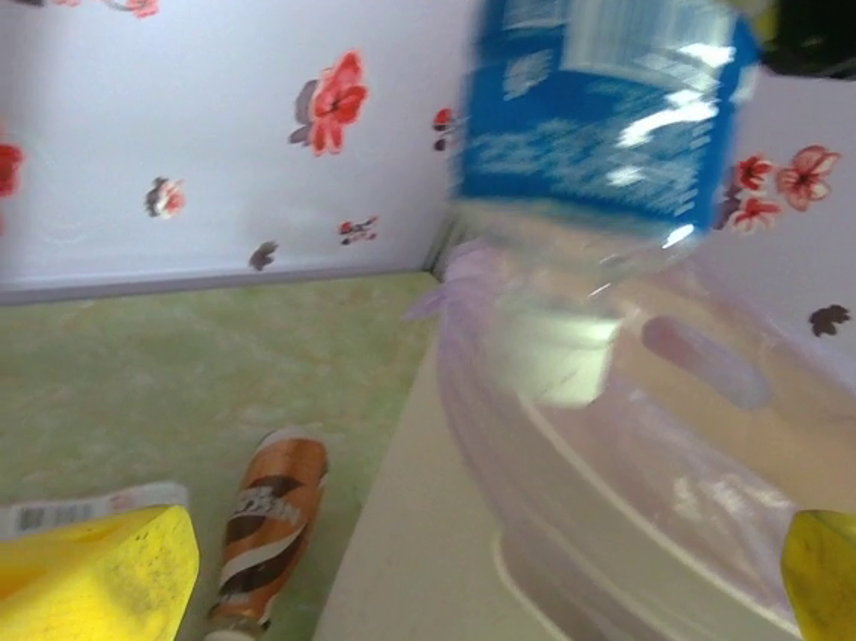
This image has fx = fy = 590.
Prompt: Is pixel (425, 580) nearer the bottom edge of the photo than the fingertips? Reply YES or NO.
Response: YES

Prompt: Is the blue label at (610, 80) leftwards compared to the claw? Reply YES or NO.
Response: NO

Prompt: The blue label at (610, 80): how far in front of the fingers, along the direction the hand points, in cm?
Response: 4.9 cm

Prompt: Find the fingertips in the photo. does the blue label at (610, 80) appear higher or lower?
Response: higher

